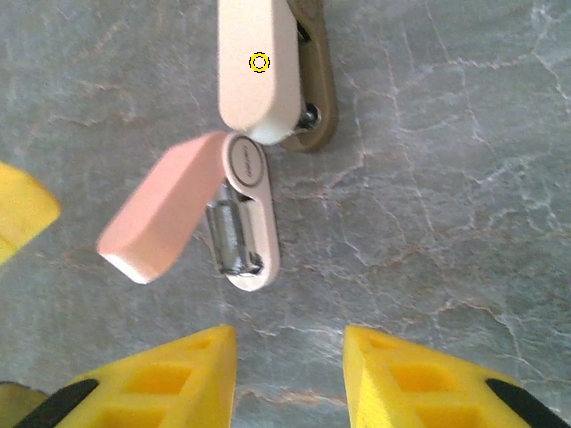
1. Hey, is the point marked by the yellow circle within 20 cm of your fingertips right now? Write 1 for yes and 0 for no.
1
